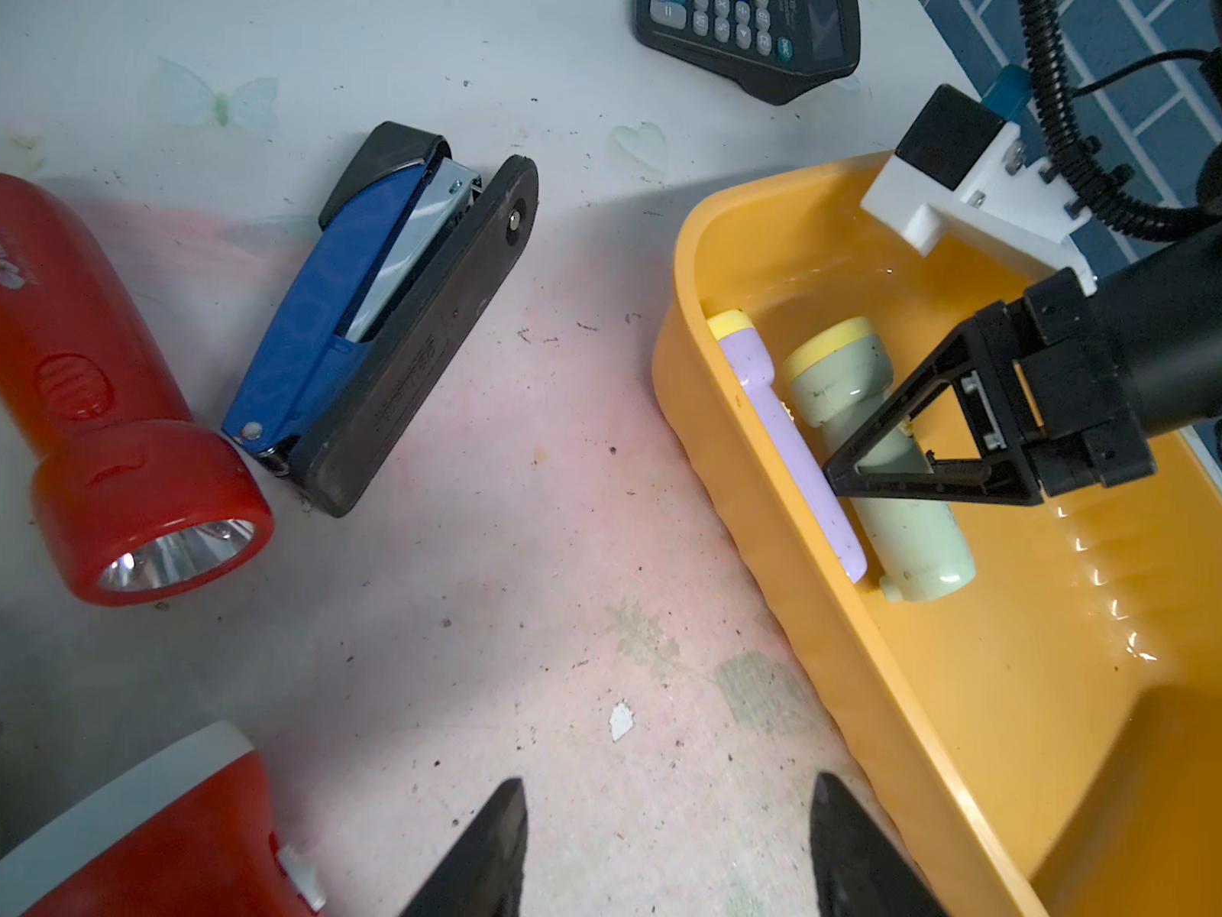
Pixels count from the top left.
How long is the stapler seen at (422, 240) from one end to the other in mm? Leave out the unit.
137
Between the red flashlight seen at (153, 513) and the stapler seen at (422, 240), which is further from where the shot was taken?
stapler
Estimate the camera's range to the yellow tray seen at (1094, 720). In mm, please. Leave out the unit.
286
